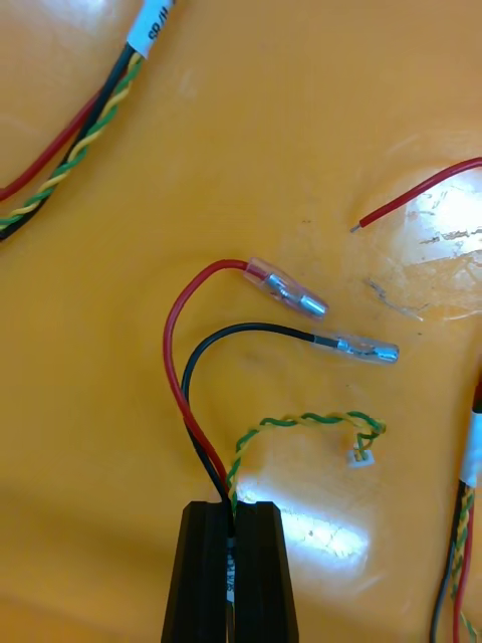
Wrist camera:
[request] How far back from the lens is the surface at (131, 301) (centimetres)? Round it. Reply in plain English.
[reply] That's 10 centimetres.
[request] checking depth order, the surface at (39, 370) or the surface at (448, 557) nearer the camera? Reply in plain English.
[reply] It's the surface at (39, 370).
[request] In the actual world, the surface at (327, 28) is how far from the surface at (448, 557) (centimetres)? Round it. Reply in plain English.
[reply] Best guess: 15 centimetres.
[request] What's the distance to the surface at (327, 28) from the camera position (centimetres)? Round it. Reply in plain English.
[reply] Approximately 8 centimetres.
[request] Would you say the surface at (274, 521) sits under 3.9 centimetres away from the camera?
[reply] No
